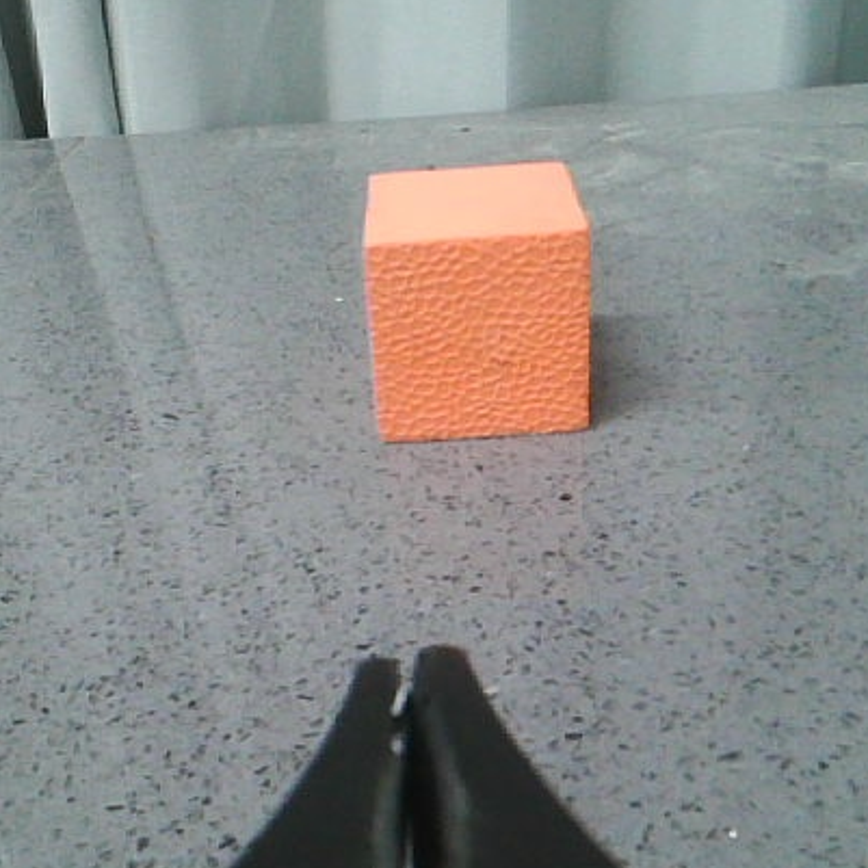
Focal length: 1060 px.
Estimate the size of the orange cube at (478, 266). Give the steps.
Physical size ≈ 8.1 cm
Edges: (472, 167), (489, 435)
Apparent size = √((489 - 472)² + (435 - 167)²) = 269 px
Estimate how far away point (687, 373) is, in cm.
32.6
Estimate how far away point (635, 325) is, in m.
0.36
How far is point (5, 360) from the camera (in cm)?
36.8
